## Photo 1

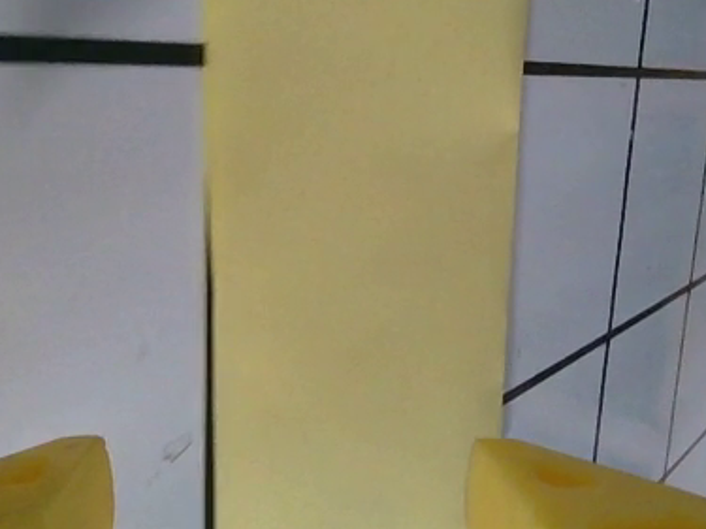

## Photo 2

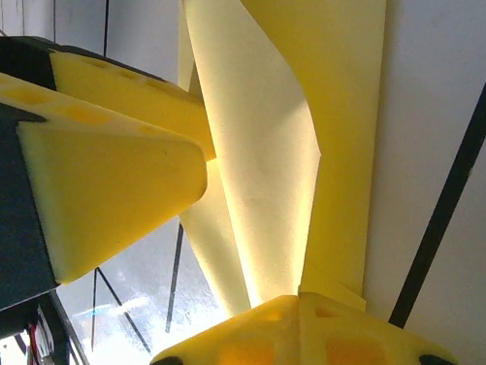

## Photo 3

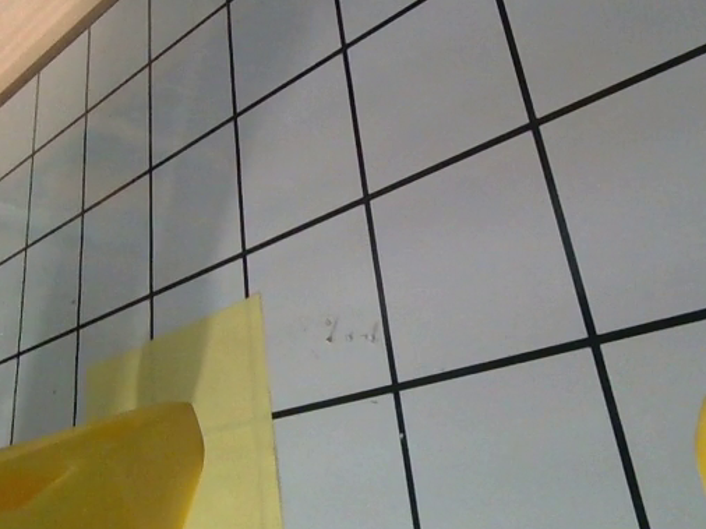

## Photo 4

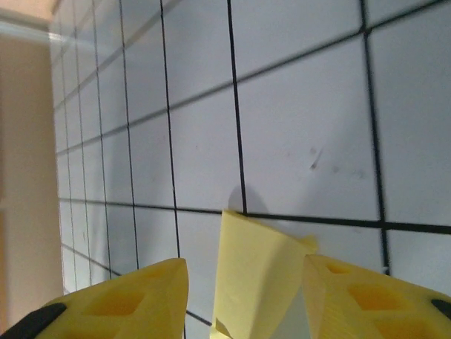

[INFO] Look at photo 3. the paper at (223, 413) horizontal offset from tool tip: left: 0.13m
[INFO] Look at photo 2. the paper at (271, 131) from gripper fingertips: 0.05m
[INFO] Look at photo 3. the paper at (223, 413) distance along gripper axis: 0.17m
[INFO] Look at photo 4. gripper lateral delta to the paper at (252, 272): right: 0.01m
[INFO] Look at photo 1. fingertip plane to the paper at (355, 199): 0.08m
